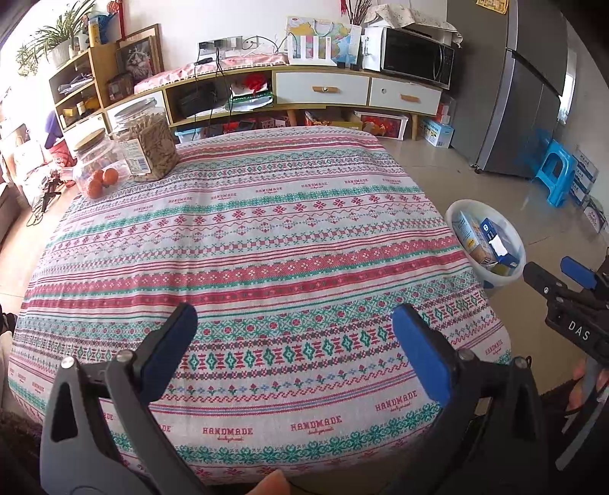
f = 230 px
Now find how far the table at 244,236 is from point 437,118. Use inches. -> 59.0
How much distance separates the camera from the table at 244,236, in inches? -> 11.1
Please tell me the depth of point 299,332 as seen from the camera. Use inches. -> 7.9
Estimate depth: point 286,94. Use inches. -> 37.9
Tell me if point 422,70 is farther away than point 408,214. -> Yes
